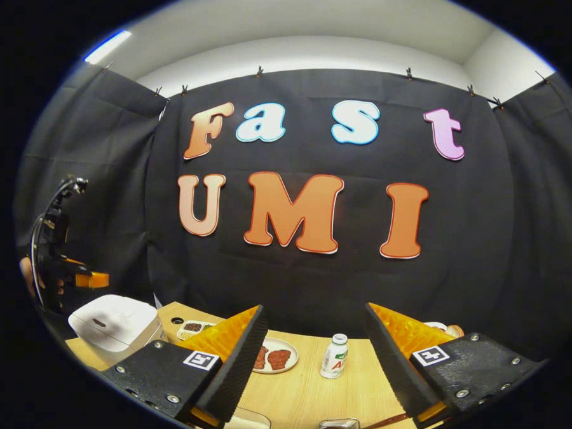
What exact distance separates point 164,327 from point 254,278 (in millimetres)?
469

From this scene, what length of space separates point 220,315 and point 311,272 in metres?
0.521

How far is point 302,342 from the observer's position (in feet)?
1.955

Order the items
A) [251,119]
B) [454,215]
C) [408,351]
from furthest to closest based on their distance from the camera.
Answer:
[251,119] → [454,215] → [408,351]

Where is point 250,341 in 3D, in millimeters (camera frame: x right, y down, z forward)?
(-24, 86, 99)

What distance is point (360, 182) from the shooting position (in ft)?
2.159

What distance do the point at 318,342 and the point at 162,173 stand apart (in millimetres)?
1101

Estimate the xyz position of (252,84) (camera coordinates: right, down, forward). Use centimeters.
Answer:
(-18.6, -71.2, 79.5)

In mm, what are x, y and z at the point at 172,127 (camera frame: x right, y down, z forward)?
(-626, -524, 878)

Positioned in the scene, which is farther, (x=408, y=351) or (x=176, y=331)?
(x=176, y=331)

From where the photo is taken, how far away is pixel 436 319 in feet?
1.778

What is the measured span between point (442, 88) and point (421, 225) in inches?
31.54

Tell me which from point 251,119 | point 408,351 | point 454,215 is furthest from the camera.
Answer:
point 251,119

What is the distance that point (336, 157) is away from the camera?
26.86 inches

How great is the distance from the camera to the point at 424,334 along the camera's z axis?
75mm

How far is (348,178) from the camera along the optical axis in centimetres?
66.8

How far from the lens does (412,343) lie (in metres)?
0.071

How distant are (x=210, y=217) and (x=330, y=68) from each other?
0.939m

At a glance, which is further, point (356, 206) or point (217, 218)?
point (217, 218)

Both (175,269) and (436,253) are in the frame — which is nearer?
(436,253)

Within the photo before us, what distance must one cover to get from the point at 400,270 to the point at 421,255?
0.320 feet

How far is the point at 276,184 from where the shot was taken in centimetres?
73.0

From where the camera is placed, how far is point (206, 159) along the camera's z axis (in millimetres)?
834
